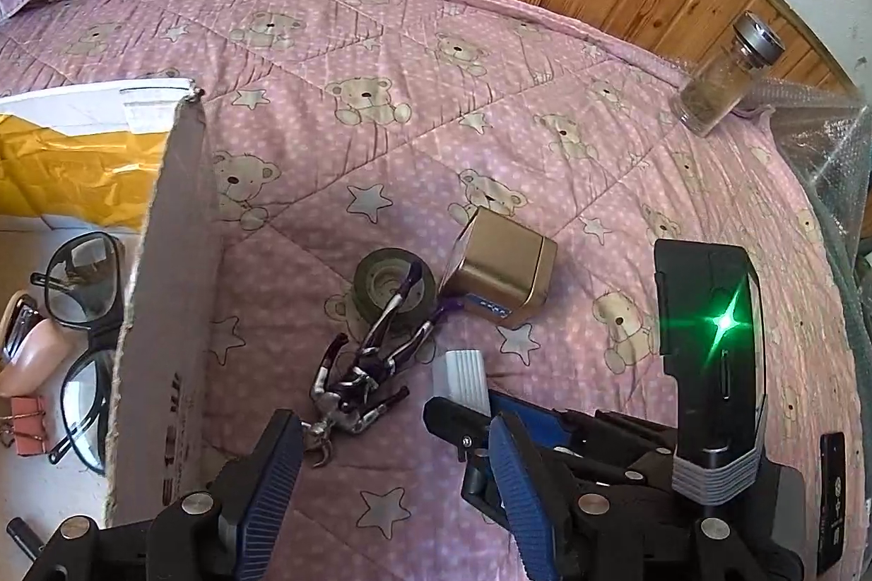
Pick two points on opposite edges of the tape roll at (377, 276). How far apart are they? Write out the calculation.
True span ≈ 4.9 cm
Edge pixels: (352, 282), (436, 296)
Apparent span = √((436 − 352)² + (296 − 282)²) = 85 px
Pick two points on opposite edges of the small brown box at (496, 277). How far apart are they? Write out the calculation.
True span ≈ 5.7 cm
Edge pixels: (480, 315), (521, 224)
Apparent span = √((521 − 480)² + (315 − 224)²) = 100 px
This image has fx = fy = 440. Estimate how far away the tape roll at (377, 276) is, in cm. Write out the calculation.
Depth = focal length × true span ÷ apparent span = 440 × 4.9 ÷ 85 = 25.4 cm
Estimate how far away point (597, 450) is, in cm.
18.1
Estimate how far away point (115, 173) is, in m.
0.177
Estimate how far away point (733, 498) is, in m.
0.082
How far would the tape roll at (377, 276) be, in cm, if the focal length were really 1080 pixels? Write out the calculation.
Depth = focal length × true span ÷ apparent span = 1080 × 4.9 ÷ 85 = 62.3 cm
